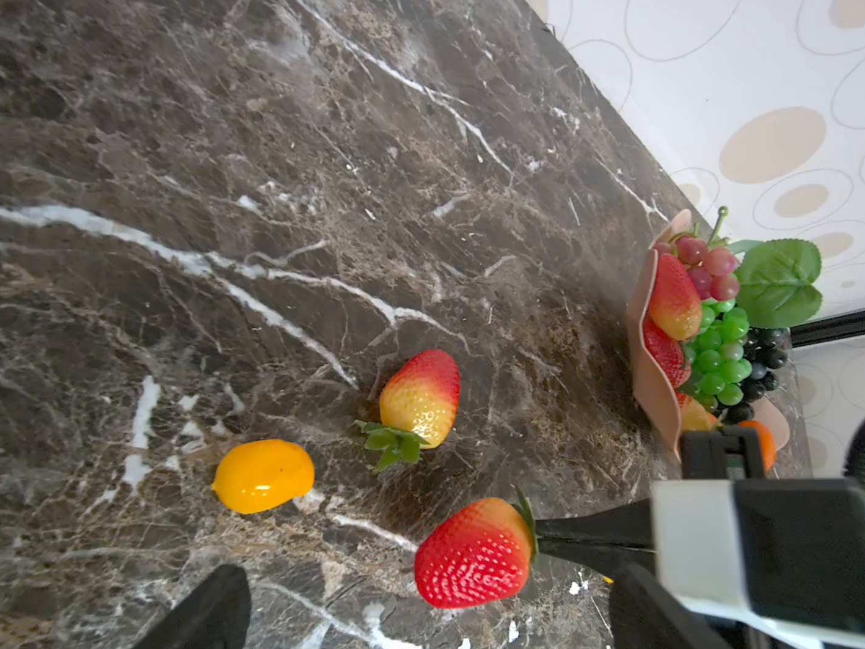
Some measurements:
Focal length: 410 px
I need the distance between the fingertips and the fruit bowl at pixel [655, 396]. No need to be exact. 27 cm
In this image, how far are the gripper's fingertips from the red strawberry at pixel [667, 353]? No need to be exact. 29 cm
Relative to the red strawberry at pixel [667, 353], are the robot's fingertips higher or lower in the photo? lower
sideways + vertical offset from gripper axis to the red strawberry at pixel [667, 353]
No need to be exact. right 18 cm, then down 5 cm
